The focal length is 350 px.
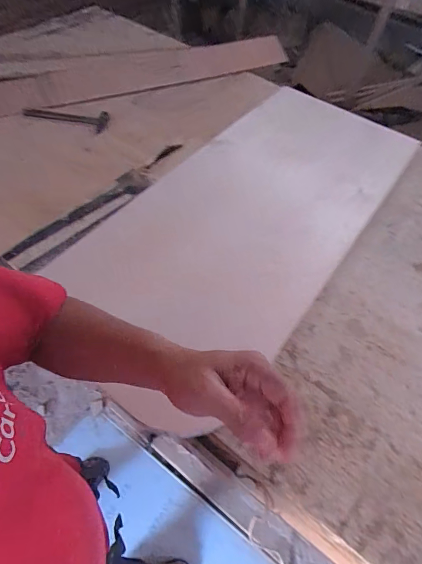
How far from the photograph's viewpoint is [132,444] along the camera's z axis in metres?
1.325

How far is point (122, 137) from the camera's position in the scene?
1136 millimetres

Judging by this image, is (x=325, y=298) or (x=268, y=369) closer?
(x=268, y=369)

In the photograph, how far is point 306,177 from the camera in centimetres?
105.6

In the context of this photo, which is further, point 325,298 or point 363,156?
point 363,156

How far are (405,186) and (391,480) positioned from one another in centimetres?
80.0

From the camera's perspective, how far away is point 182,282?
93.1 cm

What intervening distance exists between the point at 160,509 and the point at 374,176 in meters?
1.296

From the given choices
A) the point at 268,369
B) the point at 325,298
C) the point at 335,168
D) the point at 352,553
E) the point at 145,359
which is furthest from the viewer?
the point at 335,168

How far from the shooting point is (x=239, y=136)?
42.52 inches

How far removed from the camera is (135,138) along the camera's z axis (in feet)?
3.566

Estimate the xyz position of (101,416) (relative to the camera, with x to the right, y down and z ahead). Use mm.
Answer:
(-434, 528, 1378)

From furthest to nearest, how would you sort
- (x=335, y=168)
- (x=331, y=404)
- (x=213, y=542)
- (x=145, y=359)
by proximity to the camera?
(x=213, y=542), (x=335, y=168), (x=331, y=404), (x=145, y=359)

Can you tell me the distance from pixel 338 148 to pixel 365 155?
8.1 cm

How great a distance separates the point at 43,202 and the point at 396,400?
1.111 meters

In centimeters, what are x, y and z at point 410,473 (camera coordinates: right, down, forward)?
(36.7, 35.1, 64.1)

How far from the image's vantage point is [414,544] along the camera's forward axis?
0.587 metres

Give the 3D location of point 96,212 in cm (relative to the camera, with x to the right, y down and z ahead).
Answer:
(-30.3, -18.5, 92.5)

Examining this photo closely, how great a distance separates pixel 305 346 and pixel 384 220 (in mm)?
454

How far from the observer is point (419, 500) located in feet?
2.041

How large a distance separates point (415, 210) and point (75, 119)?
108.2 centimetres

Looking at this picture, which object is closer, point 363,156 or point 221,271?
point 221,271

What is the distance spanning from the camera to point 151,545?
1.144 metres
